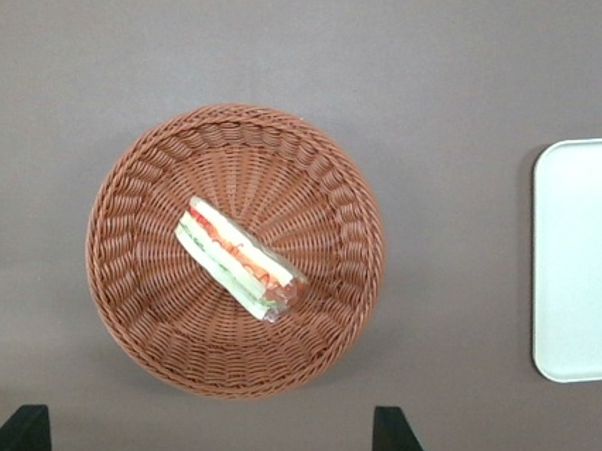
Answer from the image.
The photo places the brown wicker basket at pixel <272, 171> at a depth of 574 mm.
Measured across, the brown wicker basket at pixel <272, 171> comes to 293 mm.
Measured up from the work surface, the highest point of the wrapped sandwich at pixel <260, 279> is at 120 mm.
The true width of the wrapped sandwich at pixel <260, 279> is 51 mm.
